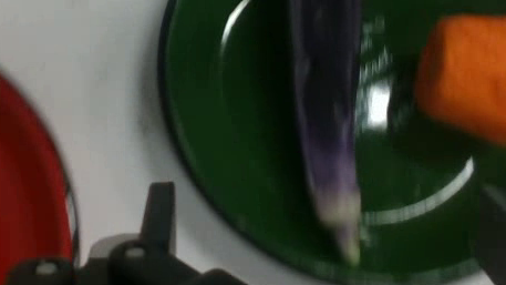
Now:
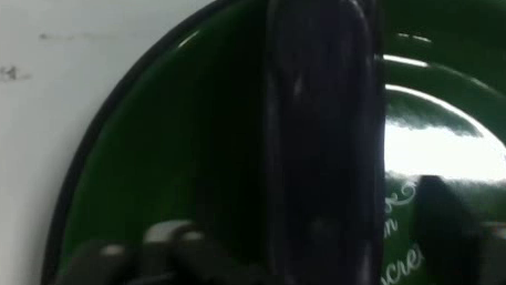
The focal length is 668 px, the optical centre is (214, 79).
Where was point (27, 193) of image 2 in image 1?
[137, 25]
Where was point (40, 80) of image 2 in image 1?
out of view
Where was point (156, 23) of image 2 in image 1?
out of view
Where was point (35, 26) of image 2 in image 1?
out of view
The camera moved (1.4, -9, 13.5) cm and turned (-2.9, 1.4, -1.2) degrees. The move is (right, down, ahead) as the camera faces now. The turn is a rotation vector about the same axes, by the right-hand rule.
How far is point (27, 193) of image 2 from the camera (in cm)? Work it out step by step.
In image 1: (137, 25)
Lens distortion: small
Corrected for the turn = (137, 25) rotated by (2.9, -1.4, 1.2) degrees = (121, -11)
Shift in y = -11 − 193 = -204 px
Pixels from centre = -11 − 79 = -90 px
Depth = (focal length × move down − pixels from centre × move ahead) ÷ shift = (668 × (-9) − (-90) × 13.5) ÷ (-204) = (-6012 − (-1215)) ÷ (-204) = -4797 ÷ (-204) = 23.5 cm
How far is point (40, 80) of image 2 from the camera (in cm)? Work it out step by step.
In image 1: out of view, so can't triangulate
Depth ≈ 24.5 cm
